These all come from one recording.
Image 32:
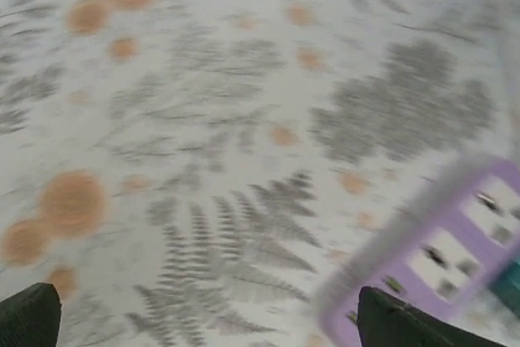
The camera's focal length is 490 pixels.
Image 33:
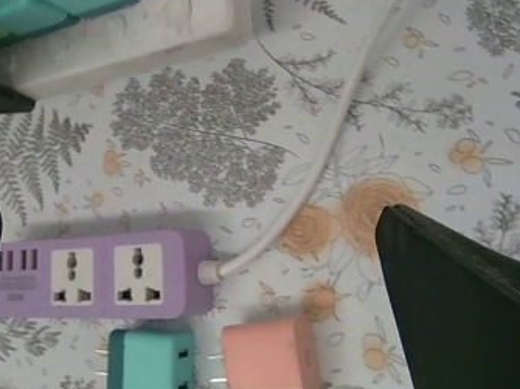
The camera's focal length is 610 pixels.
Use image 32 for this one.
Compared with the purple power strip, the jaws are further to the left in the image.
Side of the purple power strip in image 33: left.
